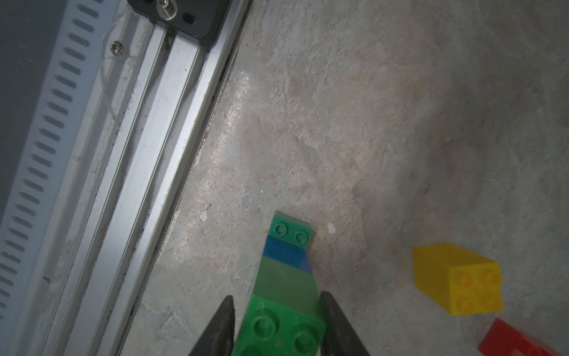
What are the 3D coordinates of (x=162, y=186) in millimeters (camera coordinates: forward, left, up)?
(172, 99, -1)

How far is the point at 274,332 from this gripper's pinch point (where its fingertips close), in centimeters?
2.4

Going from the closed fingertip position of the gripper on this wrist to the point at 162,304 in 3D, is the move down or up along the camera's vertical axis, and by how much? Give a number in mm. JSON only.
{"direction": "down", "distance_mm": 50}

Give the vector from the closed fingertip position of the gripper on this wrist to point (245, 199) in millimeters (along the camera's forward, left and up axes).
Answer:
(77, 28, 40)

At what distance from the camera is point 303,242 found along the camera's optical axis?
15.4cm

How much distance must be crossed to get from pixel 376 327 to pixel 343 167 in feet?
0.440

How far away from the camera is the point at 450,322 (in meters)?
0.173

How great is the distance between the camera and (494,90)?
157 mm

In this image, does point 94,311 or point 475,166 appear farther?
point 94,311

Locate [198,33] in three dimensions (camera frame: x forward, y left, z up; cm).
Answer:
(15.2, 6.0, 10.7)

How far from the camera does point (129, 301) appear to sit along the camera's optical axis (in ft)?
0.597

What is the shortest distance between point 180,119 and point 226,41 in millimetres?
70

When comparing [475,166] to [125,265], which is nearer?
[475,166]

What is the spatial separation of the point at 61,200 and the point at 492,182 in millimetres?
365

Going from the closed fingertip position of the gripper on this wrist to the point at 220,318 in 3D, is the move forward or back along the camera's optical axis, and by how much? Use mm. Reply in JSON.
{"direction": "back", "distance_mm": 19}

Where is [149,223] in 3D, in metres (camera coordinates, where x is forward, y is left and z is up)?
(0.175, 0.112, -0.031)

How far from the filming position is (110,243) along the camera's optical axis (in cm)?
17.8

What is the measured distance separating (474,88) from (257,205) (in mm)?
194

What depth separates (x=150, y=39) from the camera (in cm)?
16.3

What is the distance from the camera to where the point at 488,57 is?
0.509 ft

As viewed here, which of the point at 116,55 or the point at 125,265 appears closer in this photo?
the point at 116,55

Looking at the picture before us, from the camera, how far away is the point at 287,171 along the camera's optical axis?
0.552 feet

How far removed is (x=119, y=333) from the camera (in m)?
0.185

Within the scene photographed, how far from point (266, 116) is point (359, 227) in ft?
0.384

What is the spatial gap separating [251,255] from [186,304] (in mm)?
74
